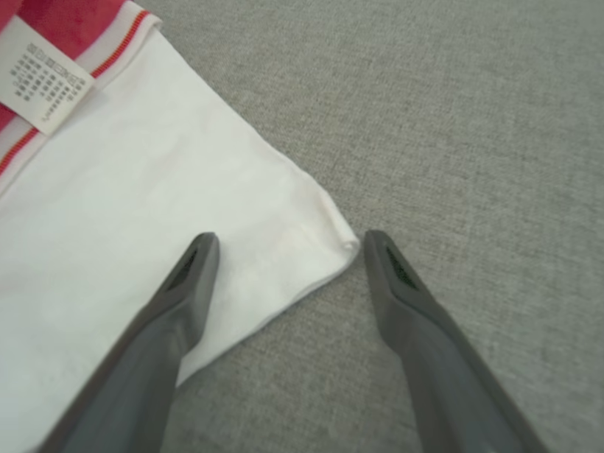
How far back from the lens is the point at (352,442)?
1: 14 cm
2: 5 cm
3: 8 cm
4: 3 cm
3
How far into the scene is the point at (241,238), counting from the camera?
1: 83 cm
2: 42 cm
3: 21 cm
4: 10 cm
4
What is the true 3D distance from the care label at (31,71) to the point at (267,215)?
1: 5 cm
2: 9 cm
2
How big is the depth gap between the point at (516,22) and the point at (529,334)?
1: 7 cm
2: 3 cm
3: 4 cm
1
